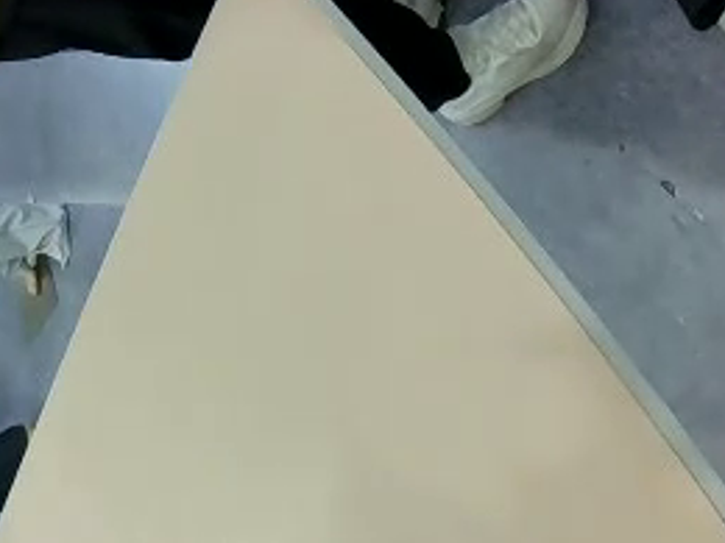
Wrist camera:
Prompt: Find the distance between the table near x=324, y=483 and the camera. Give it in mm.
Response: 456mm

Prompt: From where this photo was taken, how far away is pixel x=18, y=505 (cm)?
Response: 73.5cm

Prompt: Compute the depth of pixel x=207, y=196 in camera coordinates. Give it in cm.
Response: 53.3cm

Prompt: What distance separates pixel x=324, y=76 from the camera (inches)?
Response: 18.0in

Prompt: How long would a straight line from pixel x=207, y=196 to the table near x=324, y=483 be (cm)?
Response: 17.0cm

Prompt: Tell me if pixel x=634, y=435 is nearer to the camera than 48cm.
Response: yep

